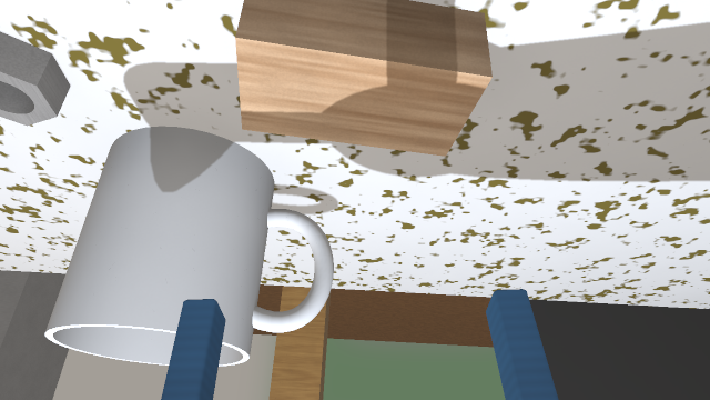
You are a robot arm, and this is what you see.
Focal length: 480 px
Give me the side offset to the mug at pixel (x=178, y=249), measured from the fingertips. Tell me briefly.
73 millimetres to the left.

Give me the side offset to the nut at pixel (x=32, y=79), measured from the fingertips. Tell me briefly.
120 millimetres to the left.

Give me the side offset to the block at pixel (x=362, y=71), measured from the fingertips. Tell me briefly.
4 millimetres to the right.

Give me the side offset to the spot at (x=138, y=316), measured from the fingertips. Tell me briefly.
83 millimetres to the left.

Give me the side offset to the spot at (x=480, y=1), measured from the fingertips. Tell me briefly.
44 millimetres to the right.

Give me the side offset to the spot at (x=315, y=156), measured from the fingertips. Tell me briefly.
17 millimetres to the left.

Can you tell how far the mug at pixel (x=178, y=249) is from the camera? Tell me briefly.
The camera is 202 millimetres from the mug at pixel (x=178, y=249).

